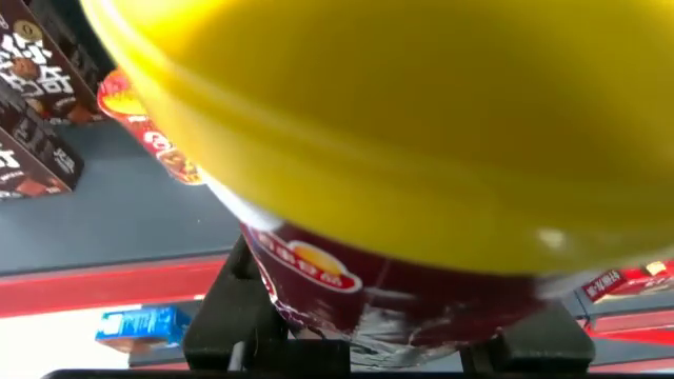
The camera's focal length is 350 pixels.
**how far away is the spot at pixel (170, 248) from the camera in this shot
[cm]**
around 30.7 centimeters

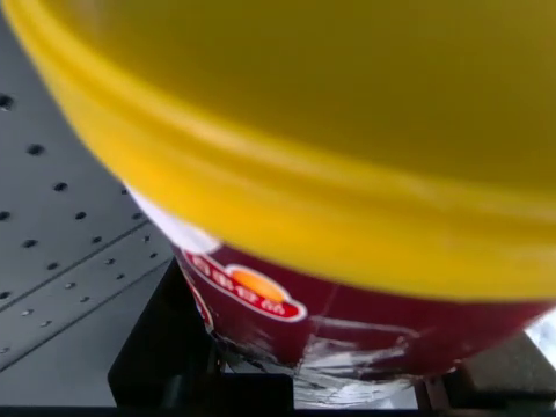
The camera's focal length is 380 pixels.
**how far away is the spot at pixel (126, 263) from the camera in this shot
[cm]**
around 24.5 centimeters

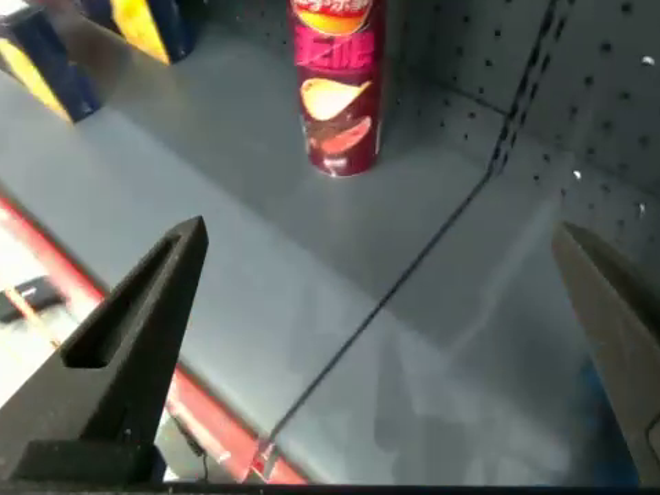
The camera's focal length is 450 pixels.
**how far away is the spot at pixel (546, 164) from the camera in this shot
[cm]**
around 40.8 centimeters

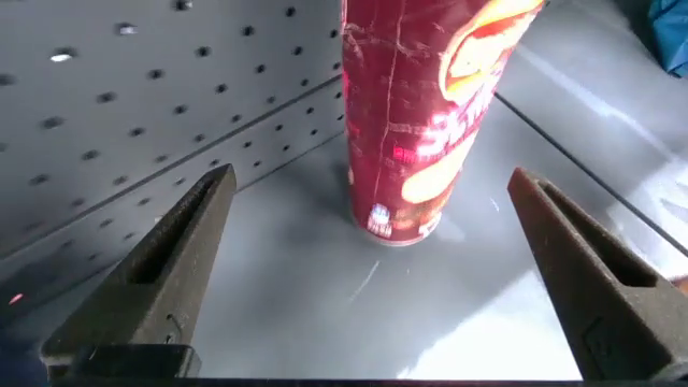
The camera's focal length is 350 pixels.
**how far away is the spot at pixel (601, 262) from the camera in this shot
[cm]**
around 8.2 centimeters

